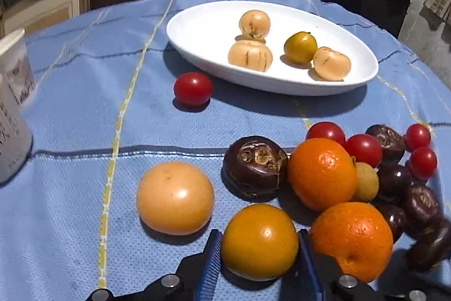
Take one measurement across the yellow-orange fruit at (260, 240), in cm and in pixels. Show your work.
Real size ≈ 3.7 cm
Endpoints: (254, 280), (266, 204)
Size in pixels = √((266 − 254)² + (280 − 204)²) = 77 px
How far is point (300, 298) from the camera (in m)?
0.120
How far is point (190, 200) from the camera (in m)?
0.116
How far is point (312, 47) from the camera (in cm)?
22.3
